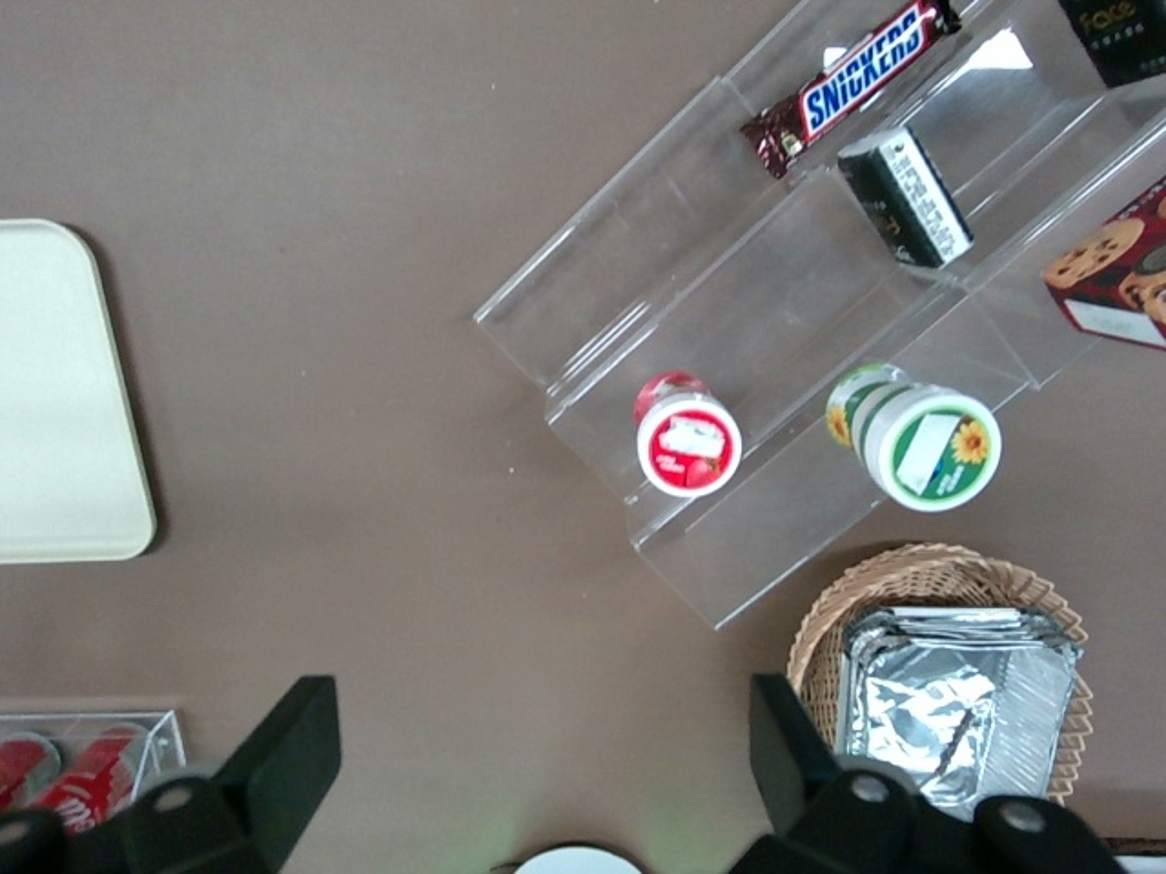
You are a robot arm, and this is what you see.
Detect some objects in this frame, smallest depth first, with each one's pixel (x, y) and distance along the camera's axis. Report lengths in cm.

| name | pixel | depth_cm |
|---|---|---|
| white red-labeled container | [928, 447] | 30.8 |
| white round lid | [940, 450] | 30.8 |
| red cookie box | [1112, 283] | 31.7 |
| white red-labeled container | [689, 445] | 37.2 |
| clear plastic bin | [1117, 126] | 40.2 |
| snickers chocolate bar | [793, 124] | 44.5 |
| clear plastic bin | [695, 188] | 49.7 |
| clear plastic bin | [811, 283] | 51.1 |
| clear acrylic display rack | [693, 257] | 51.1 |
| silver foil package | [970, 703] | 53.0 |
| wicker basket | [931, 574] | 54.3 |
| red soda can | [93, 787] | 54.8 |
| white tray | [73, 485] | 56.1 |
| clear plastic bin | [163, 751] | 61.0 |

